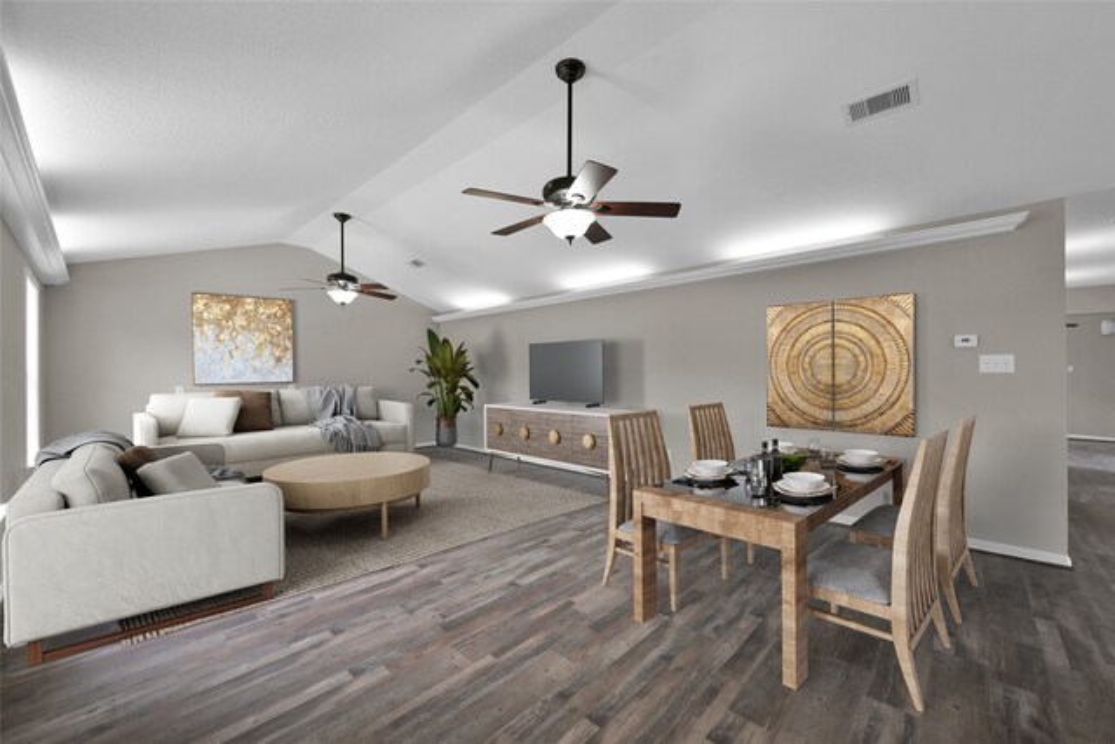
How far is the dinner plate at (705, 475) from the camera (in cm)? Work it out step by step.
Endpoints: (685, 474), (728, 474)
Real size ≈ 20.2 cm
Size in pixels = 728 - 685 = 43 px
Focal length ≈ 490 px
Distance = focal length × real size / size in pixels = 490 × 20.2 / 43 = 230.2 cm
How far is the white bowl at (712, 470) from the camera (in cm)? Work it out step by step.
Endpoints: (687, 469), (730, 469)
Real size ≈ 20.6 cm
Size in pixels = 730 - 687 = 43 px
Distance = focal length × real size / size in pixels = 490 × 20.6 / 43 = 234.7 cm
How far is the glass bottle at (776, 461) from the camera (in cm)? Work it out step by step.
Endpoints: (775, 438), (777, 481)
Real size ≈ 19.9 cm
Size in pixels = √((777 - 775)² + (481 - 438)²) = 43 px
Distance = focal length × real size / size in pixels = 490 × 19.9 / 43 = 226.8 cm
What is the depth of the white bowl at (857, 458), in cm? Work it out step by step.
Endpoints: (839, 457), (879, 457)
Real size ≈ 21.4 cm
Size in pixels = 879 - 839 = 40 px
Distance = focal length × real size / size in pixels = 490 × 21.4 / 40 = 262.1 cm
